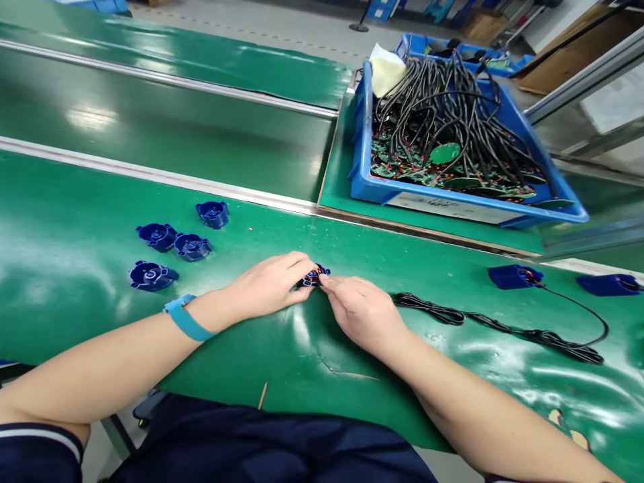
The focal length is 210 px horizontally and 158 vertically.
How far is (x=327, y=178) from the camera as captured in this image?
1.429ft

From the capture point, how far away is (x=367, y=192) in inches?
15.10

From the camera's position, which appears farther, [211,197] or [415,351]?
[211,197]

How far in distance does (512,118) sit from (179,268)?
811mm

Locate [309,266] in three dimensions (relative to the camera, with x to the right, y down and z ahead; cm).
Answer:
(-1.9, 4.3, 28.3)

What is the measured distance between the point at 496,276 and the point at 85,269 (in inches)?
28.29

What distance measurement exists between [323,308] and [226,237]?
22.3 cm

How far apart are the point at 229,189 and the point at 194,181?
72 millimetres

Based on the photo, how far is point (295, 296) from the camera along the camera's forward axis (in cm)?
28.9

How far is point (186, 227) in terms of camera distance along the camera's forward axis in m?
0.33

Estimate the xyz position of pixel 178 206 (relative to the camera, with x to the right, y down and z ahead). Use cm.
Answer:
(-27.0, -8.8, 34.8)

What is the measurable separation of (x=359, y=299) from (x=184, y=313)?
0.682ft

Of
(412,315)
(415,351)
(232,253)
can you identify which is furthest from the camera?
(412,315)

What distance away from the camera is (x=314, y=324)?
316 millimetres

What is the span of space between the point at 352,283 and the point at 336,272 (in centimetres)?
9.7

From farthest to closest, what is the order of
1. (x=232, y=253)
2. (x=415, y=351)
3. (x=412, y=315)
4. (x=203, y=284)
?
1. (x=412, y=315)
2. (x=232, y=253)
3. (x=203, y=284)
4. (x=415, y=351)

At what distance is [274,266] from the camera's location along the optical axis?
0.27 metres

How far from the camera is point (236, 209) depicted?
37.8 centimetres

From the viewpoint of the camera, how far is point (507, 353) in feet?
1.36

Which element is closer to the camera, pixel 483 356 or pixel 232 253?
pixel 232 253

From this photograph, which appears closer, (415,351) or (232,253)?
(415,351)

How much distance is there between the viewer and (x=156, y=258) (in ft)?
0.97

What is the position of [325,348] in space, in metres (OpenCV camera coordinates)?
(0.002, 0.203, 0.311)
